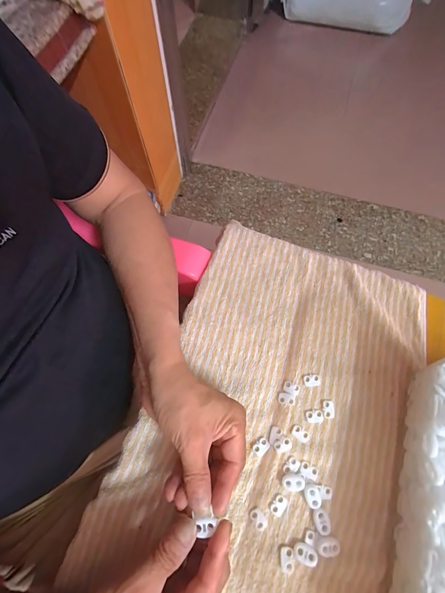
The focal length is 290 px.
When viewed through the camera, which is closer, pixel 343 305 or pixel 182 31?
pixel 343 305

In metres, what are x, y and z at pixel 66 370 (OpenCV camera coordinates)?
(-0.146, 0.069, 0.271)

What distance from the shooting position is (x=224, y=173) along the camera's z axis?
104.4 centimetres

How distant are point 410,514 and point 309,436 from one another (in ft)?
0.334

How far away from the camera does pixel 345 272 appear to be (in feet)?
1.255

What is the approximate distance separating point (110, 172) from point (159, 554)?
354 mm

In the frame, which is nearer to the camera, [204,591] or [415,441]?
[204,591]

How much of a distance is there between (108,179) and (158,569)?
0.355m

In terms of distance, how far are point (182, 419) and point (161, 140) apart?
734 mm

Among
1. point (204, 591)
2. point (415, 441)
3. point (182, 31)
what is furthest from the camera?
point (182, 31)

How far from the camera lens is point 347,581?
0.272m

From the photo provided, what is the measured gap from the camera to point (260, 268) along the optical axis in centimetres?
38.5

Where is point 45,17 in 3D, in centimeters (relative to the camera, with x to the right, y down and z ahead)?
(-24.6, -38.7, 40.3)

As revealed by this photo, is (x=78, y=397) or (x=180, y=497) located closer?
(x=180, y=497)

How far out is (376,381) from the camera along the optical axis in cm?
34.3

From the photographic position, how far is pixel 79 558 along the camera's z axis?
0.276 m

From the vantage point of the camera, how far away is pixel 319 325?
0.360 meters

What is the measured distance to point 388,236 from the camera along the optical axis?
1008 millimetres

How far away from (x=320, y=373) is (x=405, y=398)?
0.098 meters

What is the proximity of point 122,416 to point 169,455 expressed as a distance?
0.086 metres

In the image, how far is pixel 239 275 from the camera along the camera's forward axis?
0.380m

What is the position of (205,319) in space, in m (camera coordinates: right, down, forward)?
(-0.021, 0.028, 0.361)

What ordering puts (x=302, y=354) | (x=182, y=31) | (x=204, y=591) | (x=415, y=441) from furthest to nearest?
(x=182, y=31) > (x=302, y=354) > (x=415, y=441) > (x=204, y=591)
